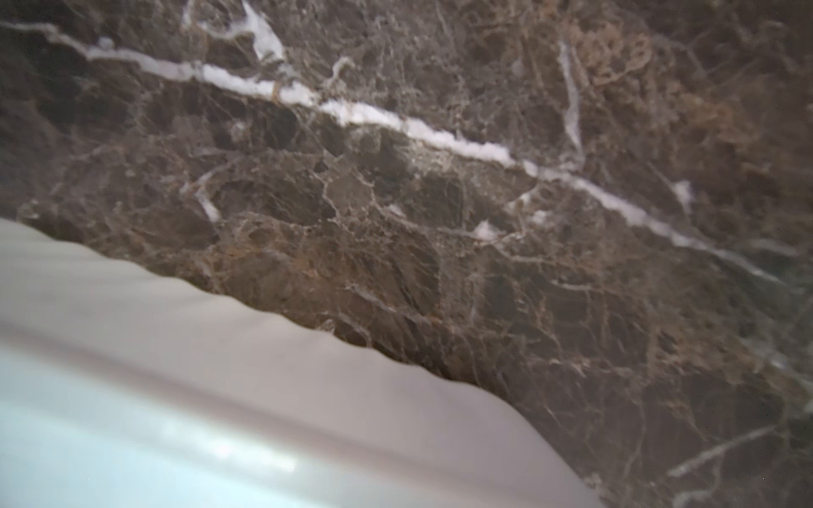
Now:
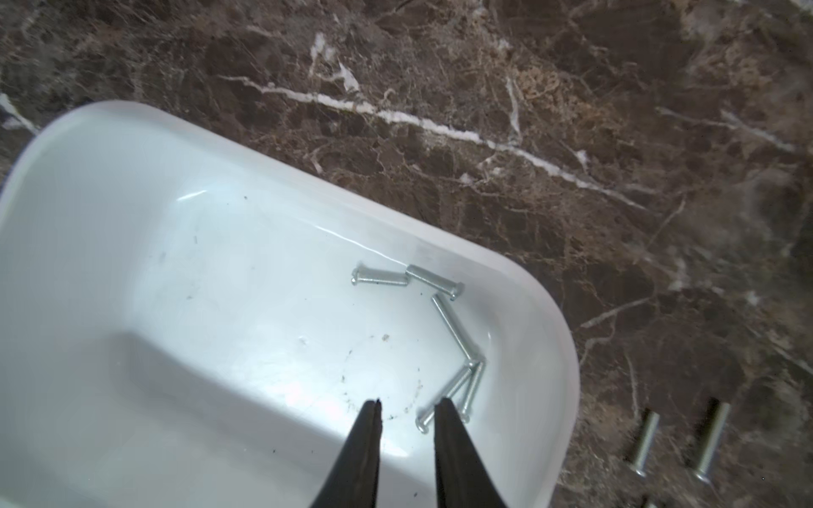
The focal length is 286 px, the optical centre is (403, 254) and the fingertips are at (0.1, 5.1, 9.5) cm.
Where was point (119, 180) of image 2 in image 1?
out of view
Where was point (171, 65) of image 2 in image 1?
out of view
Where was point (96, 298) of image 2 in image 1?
out of view
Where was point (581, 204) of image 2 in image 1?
[678, 275]
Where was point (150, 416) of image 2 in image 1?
out of view
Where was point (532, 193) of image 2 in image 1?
[599, 256]
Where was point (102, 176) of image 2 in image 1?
out of view
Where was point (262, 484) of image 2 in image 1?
out of view
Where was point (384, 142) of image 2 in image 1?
[336, 163]
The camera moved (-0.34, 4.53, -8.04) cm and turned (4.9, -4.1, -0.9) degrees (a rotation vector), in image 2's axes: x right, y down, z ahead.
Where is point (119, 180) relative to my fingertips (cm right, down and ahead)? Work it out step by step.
Same point in image 1: out of view, so can't triangulate
Depth ≈ 14.0 cm
Right of the camera ≈ -14.0 cm
Down from the camera ≈ -3.4 cm
From the fingertips = (right, down, depth) - fingertips = (-14.0, -3.4, 14.0) - (0.1, 5.1, 9.5) = (-14.1, -8.5, 4.5) cm
Would the fingertips close on that exact spot? no
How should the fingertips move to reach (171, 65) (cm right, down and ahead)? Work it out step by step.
Same point in image 1: out of view, so can't triangulate
Depth ≈ 18.7 cm
Right of the camera ≈ -15.2 cm
Down from the camera ≈ -11.6 cm
From the fingertips = (right, down, depth) - fingertips = (-15.2, -11.6, 18.7) - (0.1, 5.1, 9.5) = (-15.3, -16.7, 9.2) cm
Would the fingertips close on that exact spot? no
